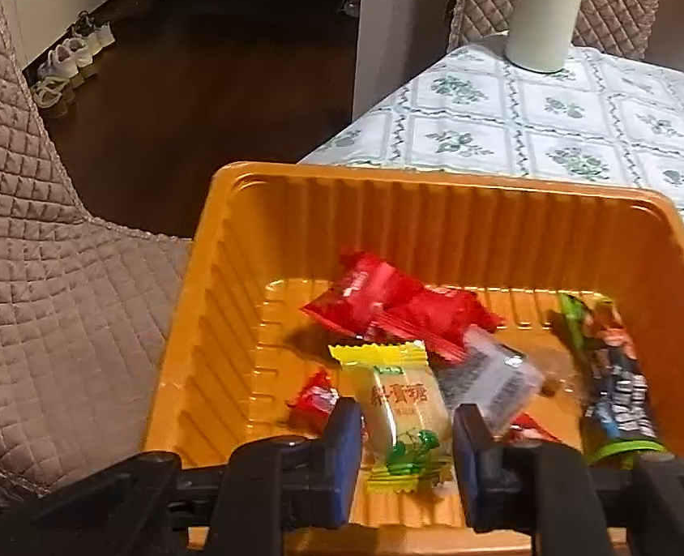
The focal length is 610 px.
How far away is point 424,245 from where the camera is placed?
347 millimetres

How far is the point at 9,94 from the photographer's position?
2.196 feet

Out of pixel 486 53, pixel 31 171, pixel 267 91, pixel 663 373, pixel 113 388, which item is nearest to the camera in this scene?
pixel 663 373

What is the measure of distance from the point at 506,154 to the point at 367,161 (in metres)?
0.12

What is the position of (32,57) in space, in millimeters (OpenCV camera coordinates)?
(-1168, -798, 1931)

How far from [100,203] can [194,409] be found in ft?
4.88

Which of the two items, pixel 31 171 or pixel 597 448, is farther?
pixel 31 171

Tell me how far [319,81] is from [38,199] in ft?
4.70

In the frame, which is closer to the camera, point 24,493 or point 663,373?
point 663,373

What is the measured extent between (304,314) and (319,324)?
0.01 metres

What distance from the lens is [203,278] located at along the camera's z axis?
0.27 metres

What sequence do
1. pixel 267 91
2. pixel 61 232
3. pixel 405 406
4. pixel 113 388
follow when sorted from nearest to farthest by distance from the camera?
pixel 405 406, pixel 113 388, pixel 61 232, pixel 267 91

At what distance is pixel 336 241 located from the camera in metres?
0.35

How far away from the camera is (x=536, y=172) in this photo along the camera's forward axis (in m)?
0.45

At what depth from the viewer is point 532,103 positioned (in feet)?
1.73

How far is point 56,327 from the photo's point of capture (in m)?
0.73

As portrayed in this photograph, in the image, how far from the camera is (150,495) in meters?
0.09

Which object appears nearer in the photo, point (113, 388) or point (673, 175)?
point (673, 175)

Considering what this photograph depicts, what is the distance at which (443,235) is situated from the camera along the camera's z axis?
1.126 ft

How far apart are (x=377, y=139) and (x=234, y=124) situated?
145.4cm

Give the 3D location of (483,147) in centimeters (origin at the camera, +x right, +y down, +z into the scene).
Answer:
(11.3, -10.5, 47.0)

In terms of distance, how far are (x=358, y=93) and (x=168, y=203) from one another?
1.939ft

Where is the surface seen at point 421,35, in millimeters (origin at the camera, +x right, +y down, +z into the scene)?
(192, -621, 1451)
